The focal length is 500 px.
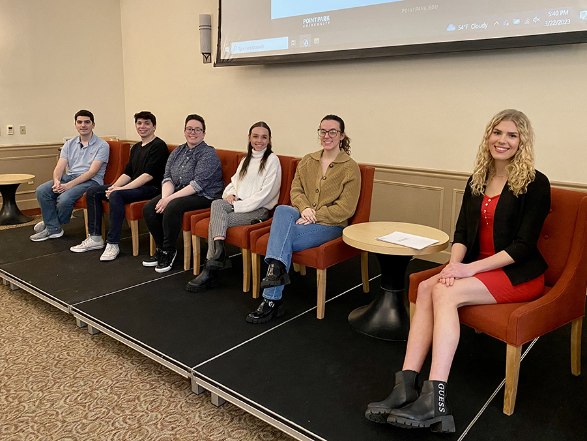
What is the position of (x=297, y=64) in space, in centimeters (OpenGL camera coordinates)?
(4, 145, -463)

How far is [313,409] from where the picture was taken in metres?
2.04

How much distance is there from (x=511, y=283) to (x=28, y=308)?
2990 millimetres

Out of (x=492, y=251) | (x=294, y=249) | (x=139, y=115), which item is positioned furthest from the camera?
(x=139, y=115)

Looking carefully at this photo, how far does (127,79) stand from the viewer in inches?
260

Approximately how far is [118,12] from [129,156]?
9.16ft

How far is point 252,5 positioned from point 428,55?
1.94 metres

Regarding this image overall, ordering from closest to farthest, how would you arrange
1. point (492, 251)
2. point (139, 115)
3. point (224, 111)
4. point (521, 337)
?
point (521, 337) → point (492, 251) → point (139, 115) → point (224, 111)

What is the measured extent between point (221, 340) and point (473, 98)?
2.47m

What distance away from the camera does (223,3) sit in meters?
5.08

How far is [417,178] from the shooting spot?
4.00 m

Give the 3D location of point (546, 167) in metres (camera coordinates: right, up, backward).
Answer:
(1.73, 0.36, -3.38)

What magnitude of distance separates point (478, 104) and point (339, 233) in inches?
58.2

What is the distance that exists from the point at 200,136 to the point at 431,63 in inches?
74.2

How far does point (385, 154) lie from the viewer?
4.18 m

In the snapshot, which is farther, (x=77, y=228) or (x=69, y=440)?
(x=77, y=228)

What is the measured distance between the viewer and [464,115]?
368 centimetres

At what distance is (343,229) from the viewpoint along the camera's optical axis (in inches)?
118

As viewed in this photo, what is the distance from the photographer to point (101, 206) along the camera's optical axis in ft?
14.1

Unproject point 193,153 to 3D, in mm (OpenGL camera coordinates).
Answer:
(-794, 533, -4008)

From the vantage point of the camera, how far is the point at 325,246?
2.90 meters

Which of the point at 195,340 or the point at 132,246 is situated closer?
the point at 195,340

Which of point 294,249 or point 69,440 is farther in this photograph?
point 294,249
